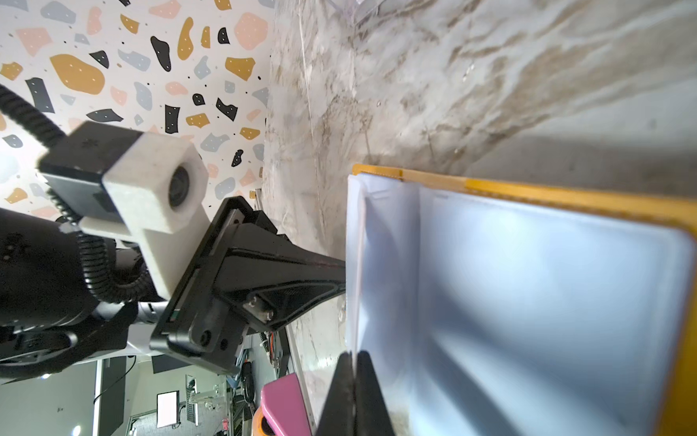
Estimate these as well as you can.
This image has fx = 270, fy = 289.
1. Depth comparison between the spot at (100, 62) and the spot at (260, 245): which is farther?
spot at (100, 62)
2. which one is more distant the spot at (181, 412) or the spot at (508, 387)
spot at (181, 412)
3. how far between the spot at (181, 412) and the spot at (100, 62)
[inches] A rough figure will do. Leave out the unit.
140
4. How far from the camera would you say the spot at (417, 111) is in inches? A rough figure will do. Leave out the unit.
5
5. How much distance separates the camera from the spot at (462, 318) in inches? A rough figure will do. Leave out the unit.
4
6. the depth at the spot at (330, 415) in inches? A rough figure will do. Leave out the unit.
3
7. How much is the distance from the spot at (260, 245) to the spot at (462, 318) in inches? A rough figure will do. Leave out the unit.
5
